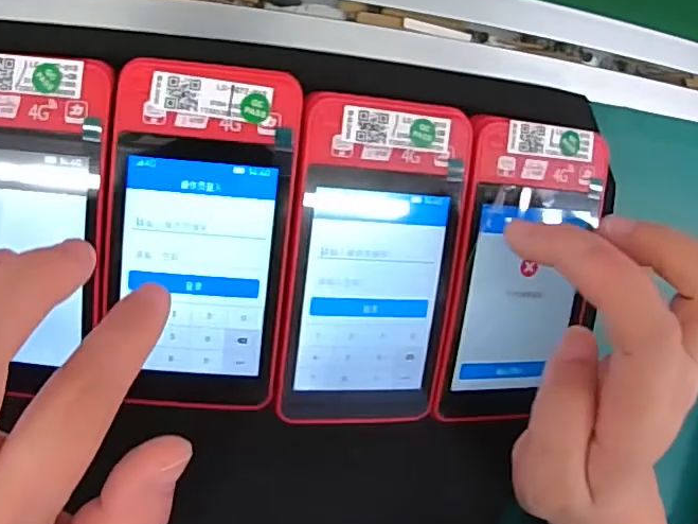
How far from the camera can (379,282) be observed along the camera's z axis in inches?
9.01

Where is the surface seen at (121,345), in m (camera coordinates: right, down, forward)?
(-0.059, 0.023, 0.163)

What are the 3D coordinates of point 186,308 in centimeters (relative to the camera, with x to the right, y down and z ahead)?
(-5.4, 1.7, 21.5)

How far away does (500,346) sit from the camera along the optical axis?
0.250m

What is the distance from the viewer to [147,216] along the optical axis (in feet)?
0.672

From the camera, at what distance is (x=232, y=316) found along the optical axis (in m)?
0.220

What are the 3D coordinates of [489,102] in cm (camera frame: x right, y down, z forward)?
(5.5, -6.0, 24.1)

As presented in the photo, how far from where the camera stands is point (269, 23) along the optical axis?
22.7 centimetres

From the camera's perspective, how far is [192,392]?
224 mm

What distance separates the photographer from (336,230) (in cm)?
22.0

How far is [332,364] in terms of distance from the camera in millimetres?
232

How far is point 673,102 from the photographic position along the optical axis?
0.937 ft
